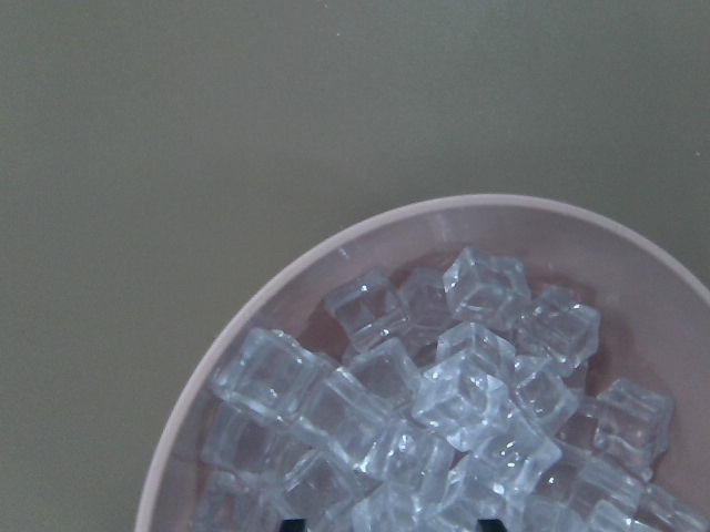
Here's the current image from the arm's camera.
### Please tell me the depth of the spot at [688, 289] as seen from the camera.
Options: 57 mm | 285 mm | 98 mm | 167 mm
167 mm

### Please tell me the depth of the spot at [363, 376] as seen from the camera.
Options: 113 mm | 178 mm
178 mm

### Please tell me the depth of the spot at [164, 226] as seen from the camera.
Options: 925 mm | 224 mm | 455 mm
224 mm

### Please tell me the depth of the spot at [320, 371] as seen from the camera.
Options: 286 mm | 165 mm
165 mm

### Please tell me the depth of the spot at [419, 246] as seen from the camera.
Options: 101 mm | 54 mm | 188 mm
188 mm

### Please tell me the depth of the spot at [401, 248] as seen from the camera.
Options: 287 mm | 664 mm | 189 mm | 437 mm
189 mm

